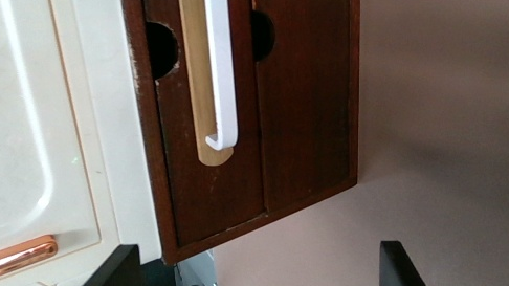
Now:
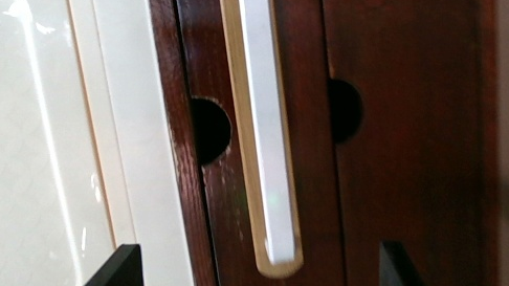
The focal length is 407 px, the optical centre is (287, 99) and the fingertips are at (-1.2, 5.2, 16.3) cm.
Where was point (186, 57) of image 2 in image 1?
out of view
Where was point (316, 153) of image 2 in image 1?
[242, 68]
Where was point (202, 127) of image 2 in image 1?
[156, 47]
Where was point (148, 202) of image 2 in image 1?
[110, 112]
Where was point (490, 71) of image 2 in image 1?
[356, 11]
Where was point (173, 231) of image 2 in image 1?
[132, 134]
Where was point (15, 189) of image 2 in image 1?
out of view
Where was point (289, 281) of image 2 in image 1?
[222, 169]
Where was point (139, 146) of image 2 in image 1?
[103, 63]
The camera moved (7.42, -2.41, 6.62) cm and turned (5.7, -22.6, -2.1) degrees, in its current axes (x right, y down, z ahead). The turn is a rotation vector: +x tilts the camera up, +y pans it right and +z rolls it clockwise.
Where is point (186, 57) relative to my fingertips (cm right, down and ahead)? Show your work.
In image 1: out of view, so can't triangulate
Estimated depth ≈ 22.4 cm
Right of the camera = (x - centre x) × depth / focal length = (186 - 287) × 22.4 / 407 = -5.6 cm
Down from the camera = (y - centre y) × depth / focal length = (57 - 99) × 22.4 / 407 = -2.3 cm
From the fingertips = (right, down, depth) - fingertips = (-5.6, -2.3, 22.4) - (-1.2, 5.2, 16.3) = (-4.4, -7.5, 6.1) cm
Between the fingers? no
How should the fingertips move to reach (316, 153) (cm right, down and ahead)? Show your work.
In image 1: (242, 68)
Lens distortion: small
Without the rotation = (242, 68) rotated by (-5.7, 22.6, 2.1) degrees = (406, 110)
Parallax in x = 406 - 316 = 90 px
Pixels from centre = 406 - 287 = 119 px
Depth = (focal length × move right - pixels from centre × move ahead) / parallax = (407 × 7.42 - 119 × 6.62) / 90 = (3019.94 - 787.78) / 90 = 2232.16 / 90 = 24.8 cm
Right of the camera = (x - centre x) × depth / focal length = (316 - 287) × 24.8 / 407 = 1.8 cm
Down from the camera = (y - centre y) × depth / focal length = (153 - 99) × 24.8 / 407 = 3.3 cm
From the fingertips = (right, down, depth) - fingertips = (1.8, 3.3, 24.8) - (-1.2, 5.2, 16.3) = (3.0, -1.9, 8.5) cm
Between the fingers? no
